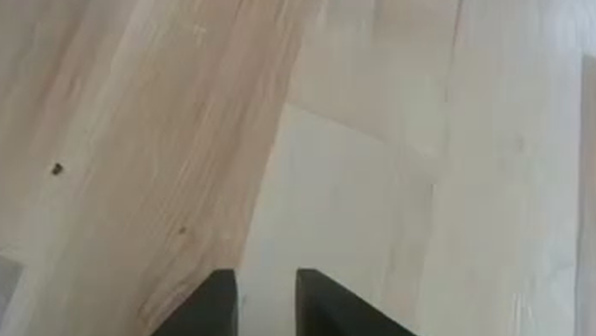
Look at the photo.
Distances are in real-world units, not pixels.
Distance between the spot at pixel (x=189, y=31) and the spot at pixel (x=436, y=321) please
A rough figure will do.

9 centimeters

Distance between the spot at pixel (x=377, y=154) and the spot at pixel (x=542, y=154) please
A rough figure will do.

5 centimeters

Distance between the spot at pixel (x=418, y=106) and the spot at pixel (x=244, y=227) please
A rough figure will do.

6 centimeters

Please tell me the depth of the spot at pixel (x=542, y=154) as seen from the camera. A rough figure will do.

17 centimeters

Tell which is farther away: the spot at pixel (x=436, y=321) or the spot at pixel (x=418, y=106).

The spot at pixel (x=418, y=106)

